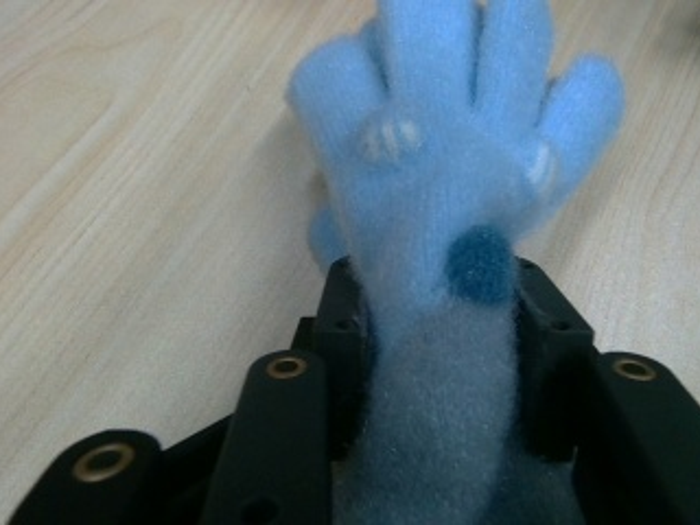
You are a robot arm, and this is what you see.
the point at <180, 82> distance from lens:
13.9 centimetres
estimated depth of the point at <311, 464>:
5.4 centimetres
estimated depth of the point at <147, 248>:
12.2 centimetres
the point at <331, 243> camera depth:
10.7 centimetres
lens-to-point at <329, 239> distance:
10.7 centimetres
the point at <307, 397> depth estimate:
6.6 centimetres
